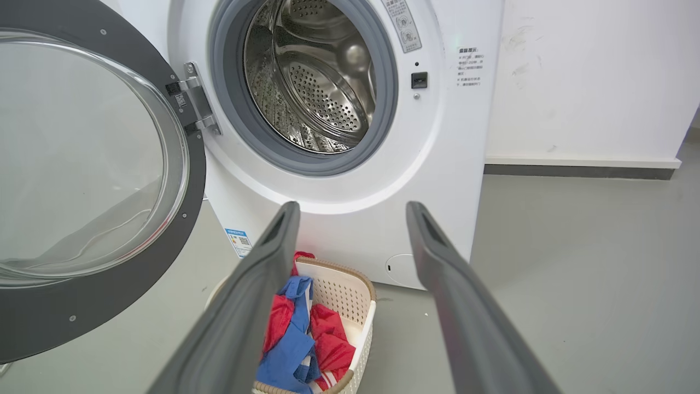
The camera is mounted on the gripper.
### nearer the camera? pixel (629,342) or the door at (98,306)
door at (98,306)

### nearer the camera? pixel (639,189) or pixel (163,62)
pixel (163,62)

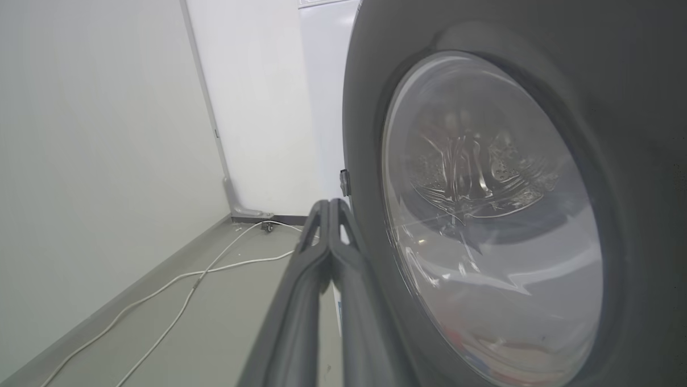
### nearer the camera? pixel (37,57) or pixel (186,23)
pixel (37,57)

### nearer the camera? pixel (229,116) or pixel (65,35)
pixel (65,35)

